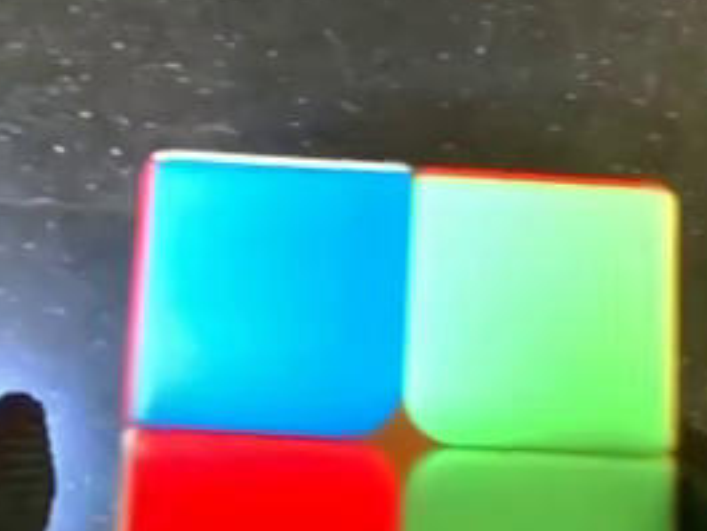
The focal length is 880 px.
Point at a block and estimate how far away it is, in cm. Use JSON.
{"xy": [268, 332], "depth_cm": 7.7}
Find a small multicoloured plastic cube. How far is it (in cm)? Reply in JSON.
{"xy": [398, 444], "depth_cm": 7.6}
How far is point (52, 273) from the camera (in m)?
0.127
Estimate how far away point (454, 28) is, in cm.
13.4
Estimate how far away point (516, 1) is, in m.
0.135
